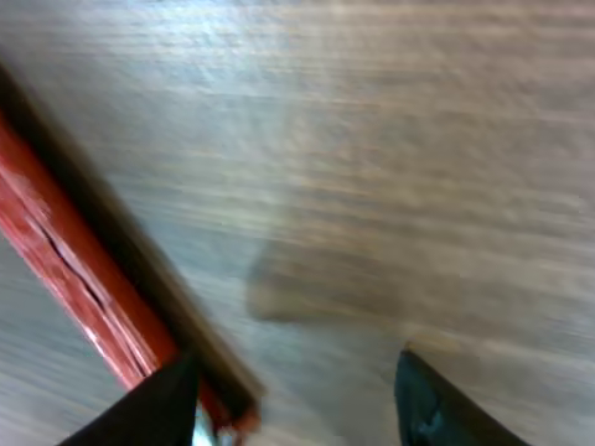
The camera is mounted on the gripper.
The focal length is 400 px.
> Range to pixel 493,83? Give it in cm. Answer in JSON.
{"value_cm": 7.1}
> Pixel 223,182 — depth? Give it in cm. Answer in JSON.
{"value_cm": 9.7}
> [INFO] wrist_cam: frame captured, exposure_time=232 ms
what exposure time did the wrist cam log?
232 ms
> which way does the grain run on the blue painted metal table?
it's not blue metal, it's brown and wood-look
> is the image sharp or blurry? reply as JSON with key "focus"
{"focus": "blurry"}
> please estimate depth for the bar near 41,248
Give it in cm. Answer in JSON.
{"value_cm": 10.8}
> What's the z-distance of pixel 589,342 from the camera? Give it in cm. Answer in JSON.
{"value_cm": 8.1}
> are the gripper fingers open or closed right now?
The gripper fingers are open, with a gap between them.
